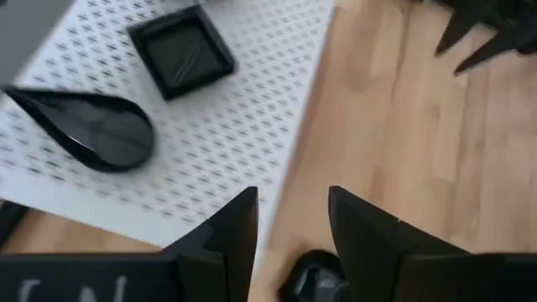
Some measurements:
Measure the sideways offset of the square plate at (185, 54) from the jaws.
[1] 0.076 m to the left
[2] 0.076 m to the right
1
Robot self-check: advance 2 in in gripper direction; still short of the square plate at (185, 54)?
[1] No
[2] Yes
2
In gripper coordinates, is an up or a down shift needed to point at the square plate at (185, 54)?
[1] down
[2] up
2
